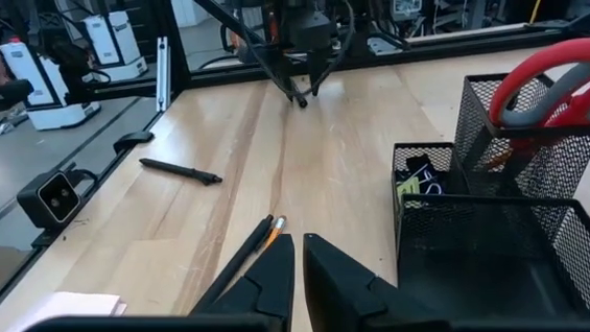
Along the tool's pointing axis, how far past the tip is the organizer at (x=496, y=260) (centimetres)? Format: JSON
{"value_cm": 11.2}

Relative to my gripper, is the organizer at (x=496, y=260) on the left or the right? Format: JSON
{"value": "right"}

